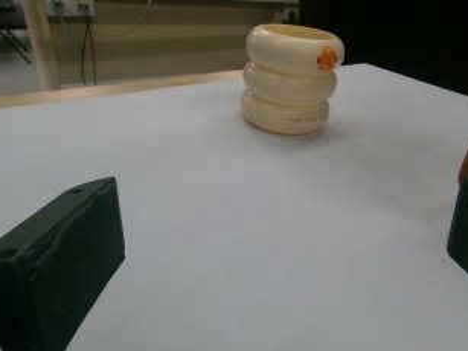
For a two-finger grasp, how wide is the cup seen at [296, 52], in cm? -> 9.6 centimetres
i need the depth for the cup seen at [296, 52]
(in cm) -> 31.0 centimetres
